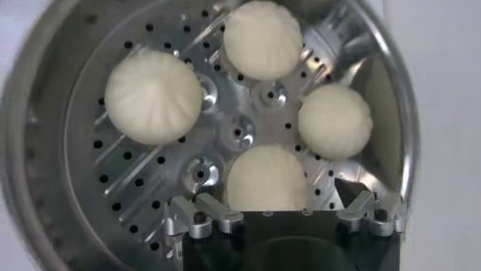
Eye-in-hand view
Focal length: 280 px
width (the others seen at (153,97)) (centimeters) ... 7.3
